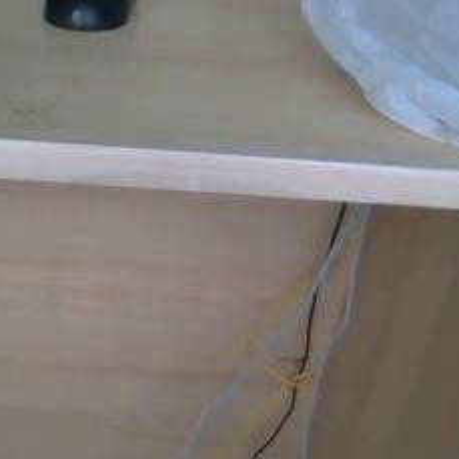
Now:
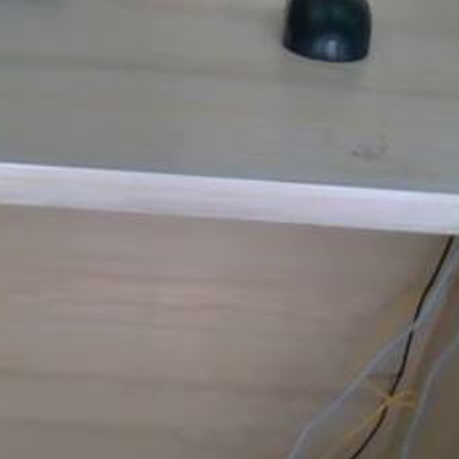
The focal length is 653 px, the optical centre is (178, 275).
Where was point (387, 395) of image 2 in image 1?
[287, 378]
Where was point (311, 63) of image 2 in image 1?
[62, 32]
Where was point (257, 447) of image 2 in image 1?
[169, 430]
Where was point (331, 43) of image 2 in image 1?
[80, 10]
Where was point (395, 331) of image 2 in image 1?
[292, 315]
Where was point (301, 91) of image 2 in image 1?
[25, 53]
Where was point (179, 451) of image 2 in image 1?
[93, 433]
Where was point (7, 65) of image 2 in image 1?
out of view
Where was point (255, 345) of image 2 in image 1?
[156, 327]
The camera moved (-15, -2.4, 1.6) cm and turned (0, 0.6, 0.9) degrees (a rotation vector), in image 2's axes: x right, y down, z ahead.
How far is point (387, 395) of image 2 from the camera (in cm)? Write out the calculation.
Same point in image 1: (287, 378)
Lens distortion: small
Without the rotation = (287, 378) rotated by (0, -0.6, -0.9) degrees = (282, 376)
Disparity in x = 282 - 387 = -105 px
Pixels from centre = 282 - 178 = 104 px
Depth = (focal length × move right - pixels from centre × move ahead) / disparity = (653 × (-15) - 104 × 1.6) / (-105) = (-9795 - 166.4) / (-105) = -9961.4 / (-105) = 94.9 cm
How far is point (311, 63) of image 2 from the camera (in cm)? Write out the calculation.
Same point in image 1: (62, 32)
Lens distortion: small
Without the rotation = (62, 32) rotated by (0, -0.6, -0.9) degrees = (51, 33)
Disparity in x = 51 - 311 = -260 px
Pixels from centre = 51 - 178 = -127 px
Depth = (focal length × move right - pixels from centre × move ahead) / disparity = (653 × (-15) - (-127) × 1.6) / (-260) = (-9795 - (-203.2)) / (-260) = -9591.8 / (-260) = 36.9 cm
